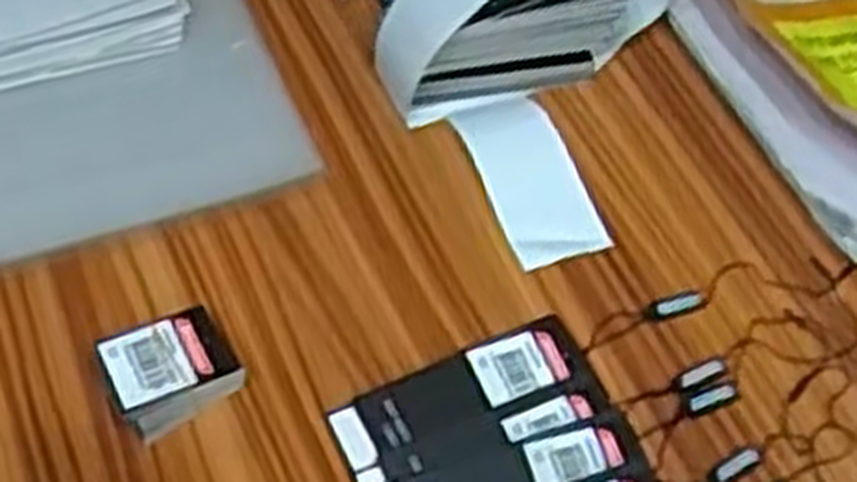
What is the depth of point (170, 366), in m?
0.580
